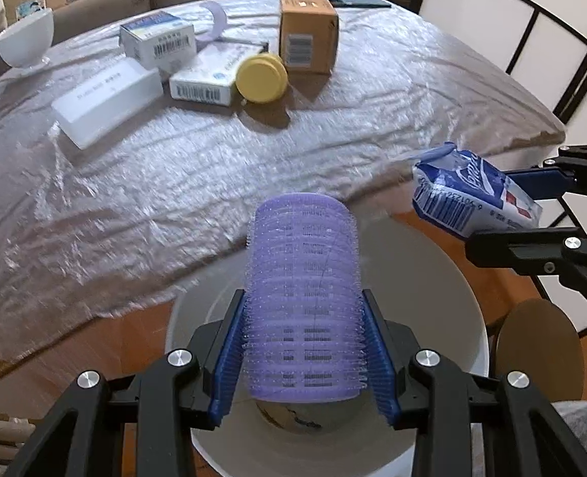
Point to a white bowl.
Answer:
[25,39]

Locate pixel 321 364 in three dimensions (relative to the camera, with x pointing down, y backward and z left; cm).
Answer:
(3.6, -8.3, -0.8)

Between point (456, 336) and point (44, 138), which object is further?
point (456, 336)

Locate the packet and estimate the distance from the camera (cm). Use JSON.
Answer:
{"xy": [467, 195], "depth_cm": 10.7}

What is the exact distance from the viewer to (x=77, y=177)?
0.151 m

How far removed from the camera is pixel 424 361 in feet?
0.235

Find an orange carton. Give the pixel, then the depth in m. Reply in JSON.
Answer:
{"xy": [308, 34], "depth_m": 0.194}

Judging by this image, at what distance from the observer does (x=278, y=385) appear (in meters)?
0.081

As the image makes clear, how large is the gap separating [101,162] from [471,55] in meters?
0.432

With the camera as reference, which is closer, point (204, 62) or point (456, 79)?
point (204, 62)

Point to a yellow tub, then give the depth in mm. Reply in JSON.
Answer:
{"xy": [261, 79], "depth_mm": 178}

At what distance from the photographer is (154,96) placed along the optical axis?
0.623 ft

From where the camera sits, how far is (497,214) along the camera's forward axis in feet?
0.341

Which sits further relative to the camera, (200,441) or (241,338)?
(200,441)

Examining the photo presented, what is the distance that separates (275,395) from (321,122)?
0.163m

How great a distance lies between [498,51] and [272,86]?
3.245ft

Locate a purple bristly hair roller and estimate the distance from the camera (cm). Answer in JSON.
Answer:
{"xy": [303, 281], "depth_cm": 9.3}

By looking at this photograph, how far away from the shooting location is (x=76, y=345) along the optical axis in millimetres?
107

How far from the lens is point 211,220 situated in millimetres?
144

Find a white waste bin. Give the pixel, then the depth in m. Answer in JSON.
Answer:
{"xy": [467, 301], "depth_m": 0.241}

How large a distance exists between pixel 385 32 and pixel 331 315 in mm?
356

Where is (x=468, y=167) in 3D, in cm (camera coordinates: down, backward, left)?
(-3.2, -12.3, -8.0)

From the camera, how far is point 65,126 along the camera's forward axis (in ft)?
0.505
